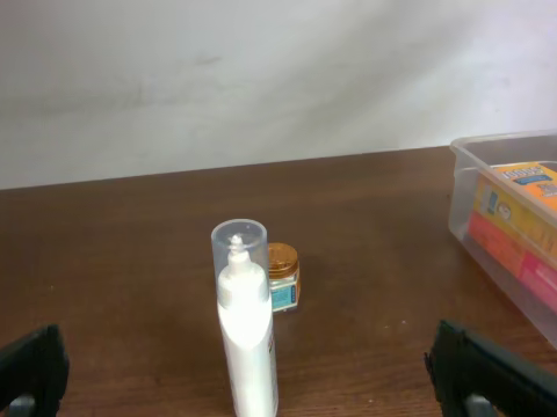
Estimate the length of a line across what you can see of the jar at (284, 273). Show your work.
Real span ≈ 5.9 cm
Edges: (284, 243), (284, 309)
Span in the image = 309 − 243 = 66 px
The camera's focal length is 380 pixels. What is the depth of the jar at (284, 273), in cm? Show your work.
Depth = focal length × real span ÷ span in the image = 380 × 5.9 ÷ 66 = 34.0 cm
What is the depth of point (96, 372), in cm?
29.7
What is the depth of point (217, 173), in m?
0.61
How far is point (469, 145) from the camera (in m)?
0.38
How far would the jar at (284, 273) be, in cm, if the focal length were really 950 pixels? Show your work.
Depth = focal length × real span ÷ span in the image = 950 × 5.9 ÷ 66 = 84.9 cm
